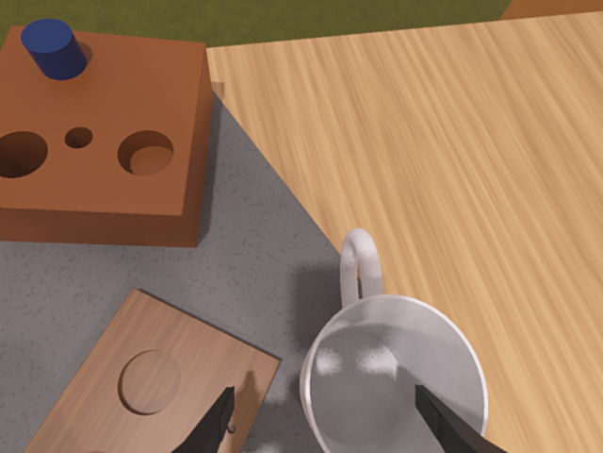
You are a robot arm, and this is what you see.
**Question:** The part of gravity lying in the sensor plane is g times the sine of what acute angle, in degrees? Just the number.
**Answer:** 24

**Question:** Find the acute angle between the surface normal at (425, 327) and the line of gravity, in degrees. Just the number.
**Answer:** 86

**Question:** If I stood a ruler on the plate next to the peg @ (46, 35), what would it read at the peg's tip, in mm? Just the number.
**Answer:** 19

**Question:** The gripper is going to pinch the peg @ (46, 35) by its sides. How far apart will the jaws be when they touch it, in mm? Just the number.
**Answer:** 25

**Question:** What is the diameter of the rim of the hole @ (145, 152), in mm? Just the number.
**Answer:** 29

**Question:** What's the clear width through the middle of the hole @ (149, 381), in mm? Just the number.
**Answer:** 31

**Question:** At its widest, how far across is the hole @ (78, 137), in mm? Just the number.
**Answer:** 14

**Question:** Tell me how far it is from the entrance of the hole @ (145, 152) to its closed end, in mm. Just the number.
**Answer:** 15

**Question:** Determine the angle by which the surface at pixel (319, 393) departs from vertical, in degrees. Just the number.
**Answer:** 90

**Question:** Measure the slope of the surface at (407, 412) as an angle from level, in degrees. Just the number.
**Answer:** 84

